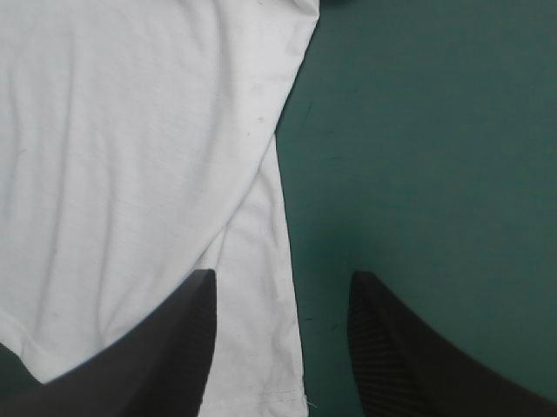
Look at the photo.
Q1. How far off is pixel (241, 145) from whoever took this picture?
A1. 337 millimeters

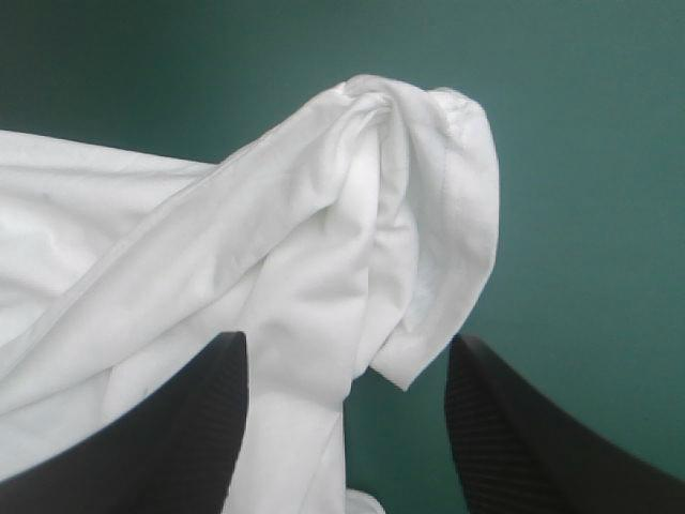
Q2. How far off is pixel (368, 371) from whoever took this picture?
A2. 268 millimeters

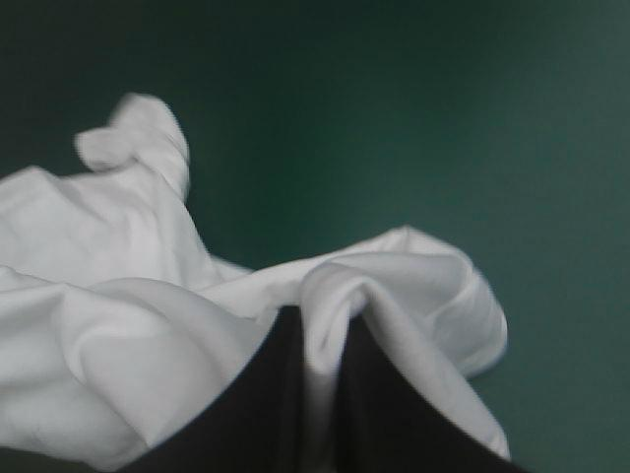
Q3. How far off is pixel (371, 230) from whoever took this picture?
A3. 441 millimeters

